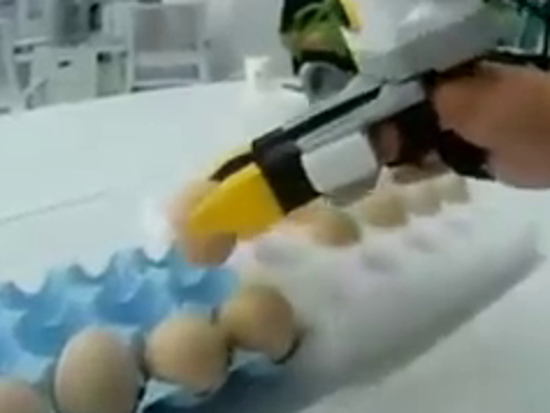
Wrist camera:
1. Give your best guess for how wide the tan egg at pixel [189, 351] is. Round it.
about 4 cm
2. What's the grasp width for the brown egg at pixel [256, 316]? Round it.
about 4 cm
3. how far is the tan egg at pixel [189, 351] from the brown egg at pixel [256, 316] in real life
Round it.
about 4 cm
